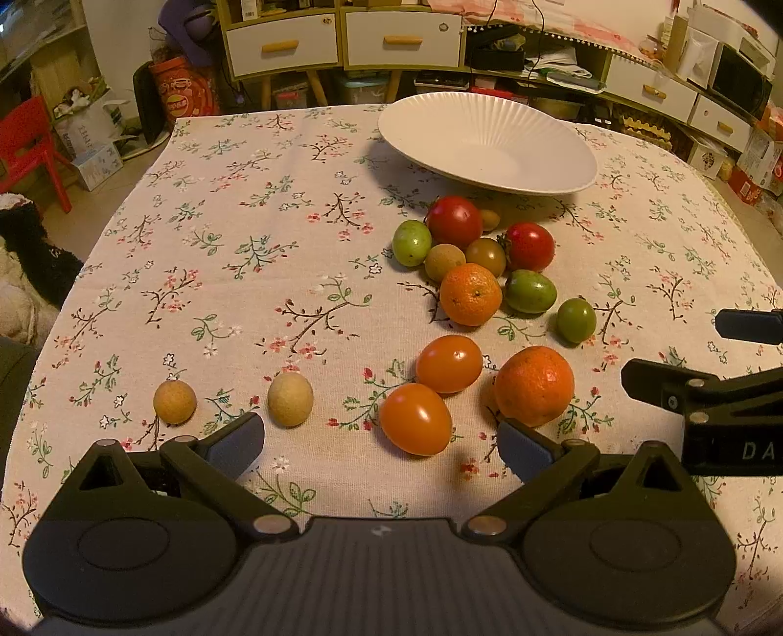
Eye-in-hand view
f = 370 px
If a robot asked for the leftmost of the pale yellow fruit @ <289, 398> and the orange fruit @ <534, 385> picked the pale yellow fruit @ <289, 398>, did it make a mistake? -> no
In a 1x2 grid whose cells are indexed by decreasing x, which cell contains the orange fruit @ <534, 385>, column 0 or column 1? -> column 0
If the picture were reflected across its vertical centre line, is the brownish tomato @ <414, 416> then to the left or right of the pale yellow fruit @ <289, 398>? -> left
